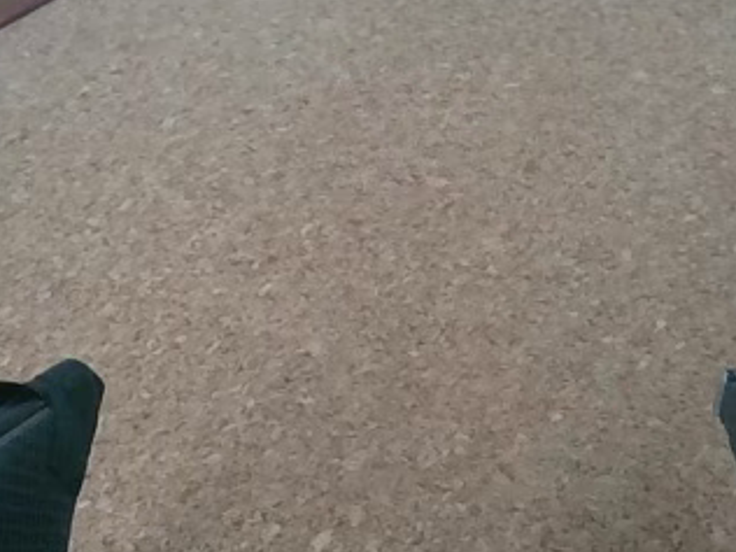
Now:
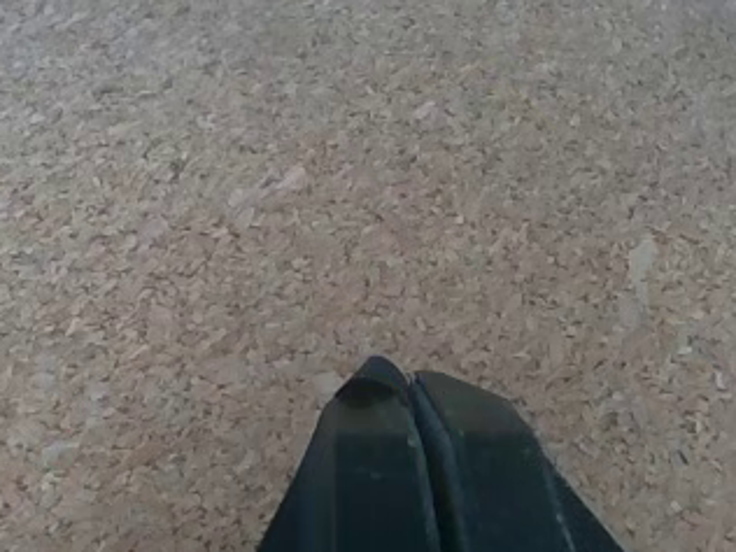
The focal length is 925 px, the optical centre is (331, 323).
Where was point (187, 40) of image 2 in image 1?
out of view
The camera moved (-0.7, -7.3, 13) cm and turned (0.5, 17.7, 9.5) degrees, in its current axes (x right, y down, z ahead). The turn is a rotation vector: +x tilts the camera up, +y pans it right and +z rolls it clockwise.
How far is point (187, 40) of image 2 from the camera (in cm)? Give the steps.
In image 1: out of view, so can't triangulate
Depth ≈ 15.3 cm
